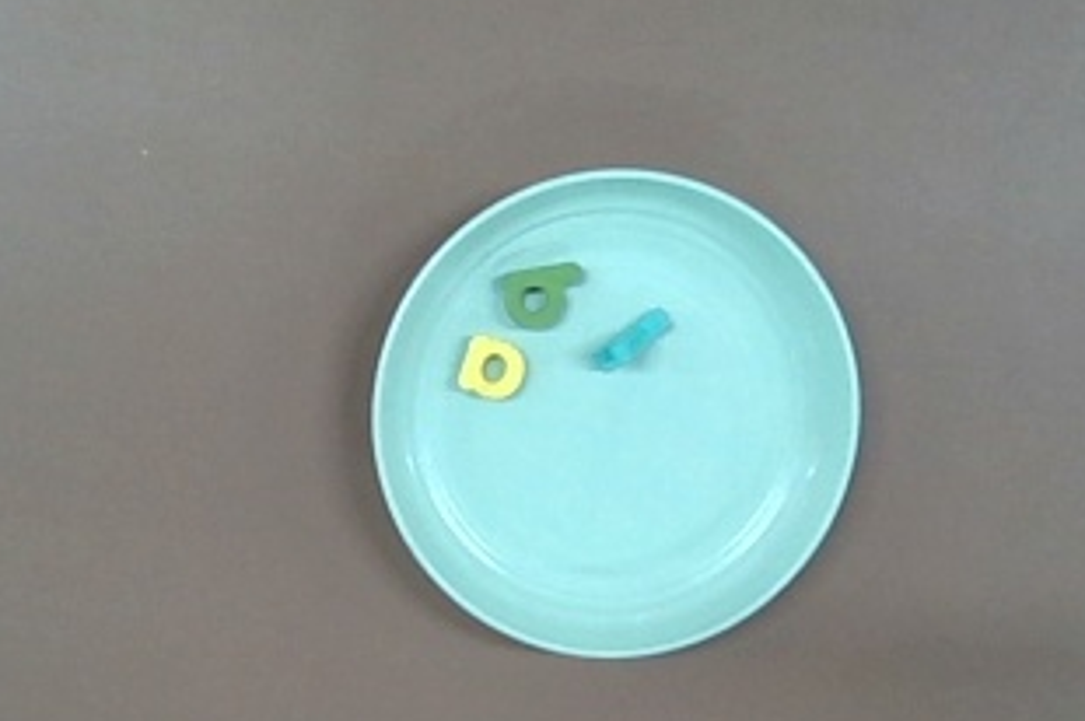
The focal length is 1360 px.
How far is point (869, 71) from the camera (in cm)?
54.8
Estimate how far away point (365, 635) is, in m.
0.592
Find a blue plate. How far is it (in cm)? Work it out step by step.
Pixel: (603, 512)
Edges: (372, 414), (859, 414)
Size in pixels = 859 - 372 = 487 px
True size: about 19.8 cm
Depth = focal length * true size / size in pixels = 1360 * 19.8 / 487 = 55.3 cm
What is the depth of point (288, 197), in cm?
55.3
